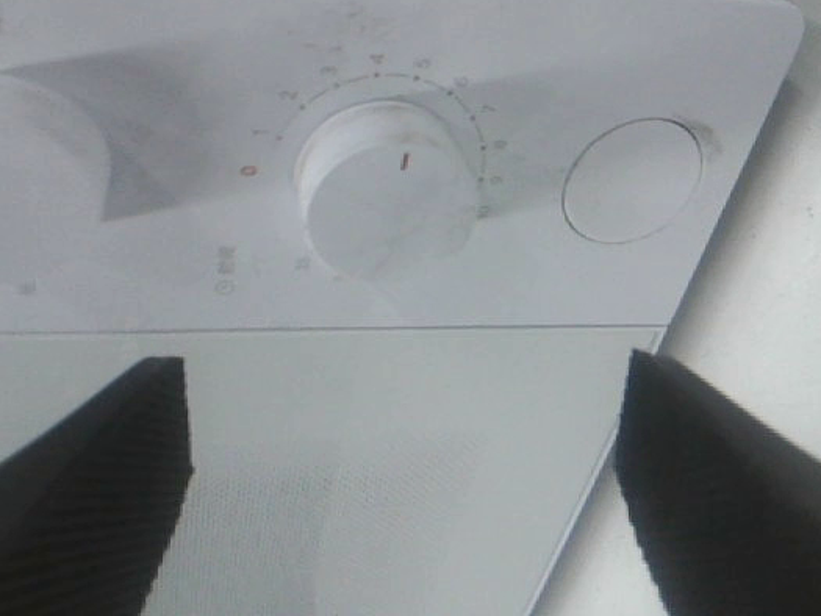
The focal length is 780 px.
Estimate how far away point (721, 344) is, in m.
0.228
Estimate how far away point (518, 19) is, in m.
0.162
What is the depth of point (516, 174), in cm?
18.2
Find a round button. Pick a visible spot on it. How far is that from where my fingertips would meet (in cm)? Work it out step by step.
Where the fingertips would meet: pixel (400, 412), depth: about 12.0 cm
Round button: pixel (385, 179), depth: about 15.7 cm
Forward = object depth - fingertip depth = 15.7 - 12.0 = 3.7 cm
Right of the fingertips: about -0.3 cm
Down from the fingertips: about -3.7 cm
Distance = sqrt(forward^2 + right^2 + down^2) = sqrt(3.7^2 + (-0.3)^2 + (-3.7)^2) = 5.2 cm
